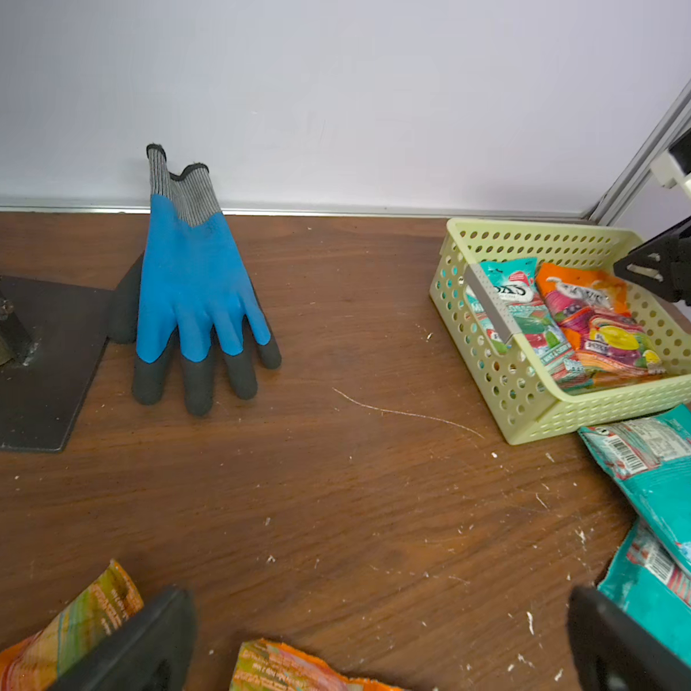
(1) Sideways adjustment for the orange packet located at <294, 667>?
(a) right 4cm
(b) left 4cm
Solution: b
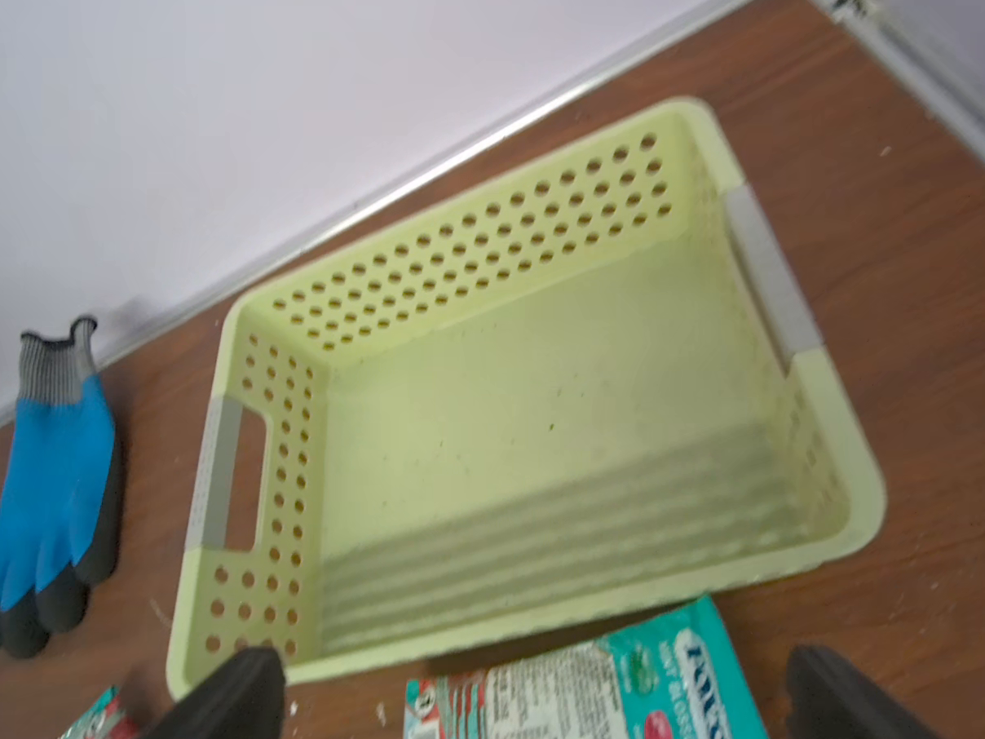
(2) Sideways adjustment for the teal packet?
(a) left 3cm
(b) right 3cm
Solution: b
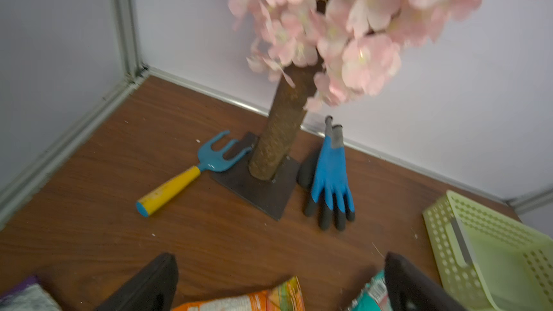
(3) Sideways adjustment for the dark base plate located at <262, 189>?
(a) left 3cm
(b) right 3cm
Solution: a
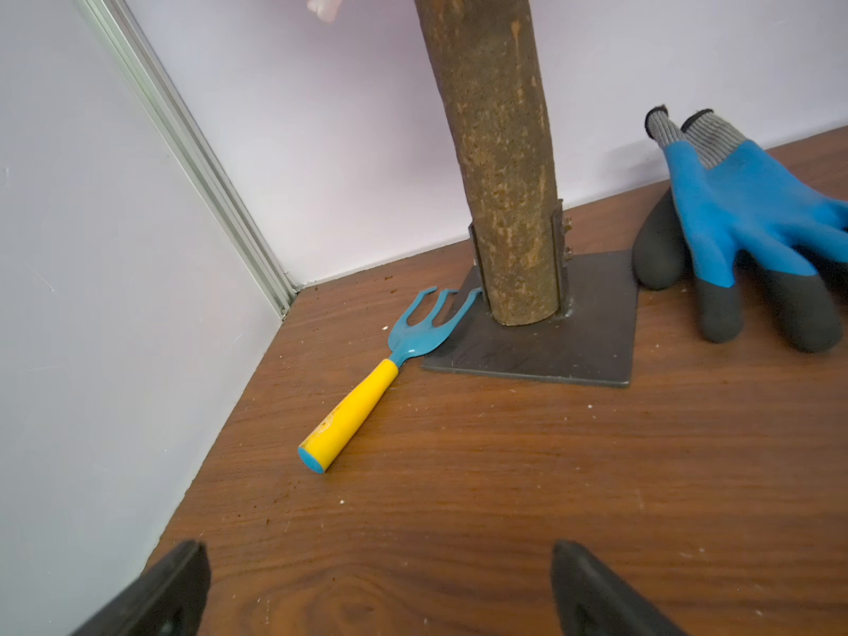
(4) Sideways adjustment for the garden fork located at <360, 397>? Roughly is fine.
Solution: left 1cm
